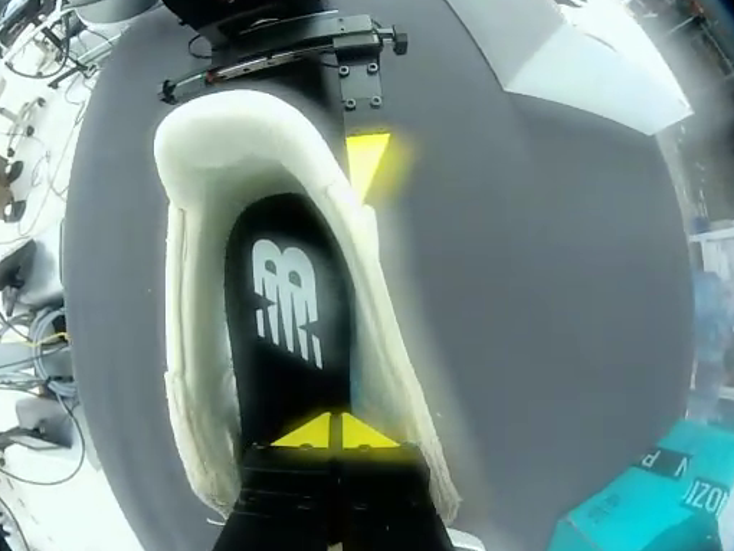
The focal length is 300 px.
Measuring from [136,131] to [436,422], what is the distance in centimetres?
30.4

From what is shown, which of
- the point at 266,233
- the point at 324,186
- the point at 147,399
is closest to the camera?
the point at 324,186

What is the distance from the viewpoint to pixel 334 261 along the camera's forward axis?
130mm

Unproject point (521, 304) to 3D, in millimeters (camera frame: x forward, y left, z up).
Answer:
(187, -105, -17)

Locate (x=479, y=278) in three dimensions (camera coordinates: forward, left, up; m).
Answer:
(0.184, -0.072, -0.001)

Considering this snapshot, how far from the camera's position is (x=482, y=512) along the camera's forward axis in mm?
170

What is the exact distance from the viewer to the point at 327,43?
12.7 cm

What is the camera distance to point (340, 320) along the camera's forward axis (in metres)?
0.132

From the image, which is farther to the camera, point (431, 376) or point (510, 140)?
point (510, 140)

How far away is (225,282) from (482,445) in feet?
0.624

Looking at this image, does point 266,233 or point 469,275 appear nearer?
point 266,233

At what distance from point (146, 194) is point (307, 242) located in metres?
0.136

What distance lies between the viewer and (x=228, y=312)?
0.128 metres

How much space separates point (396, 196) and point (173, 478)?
24.6cm

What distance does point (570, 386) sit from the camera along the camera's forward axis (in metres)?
0.188

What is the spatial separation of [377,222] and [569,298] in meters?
0.155

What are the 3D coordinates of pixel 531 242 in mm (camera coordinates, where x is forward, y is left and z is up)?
(192, -117, 26)

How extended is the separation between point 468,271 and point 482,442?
11.7 centimetres

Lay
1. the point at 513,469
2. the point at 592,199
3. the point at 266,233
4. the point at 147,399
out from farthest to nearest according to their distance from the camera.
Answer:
the point at 592,199
the point at 513,469
the point at 147,399
the point at 266,233

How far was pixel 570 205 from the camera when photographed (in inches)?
7.94

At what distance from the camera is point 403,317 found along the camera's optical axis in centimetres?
17.6

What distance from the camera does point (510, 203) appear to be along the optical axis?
193 mm
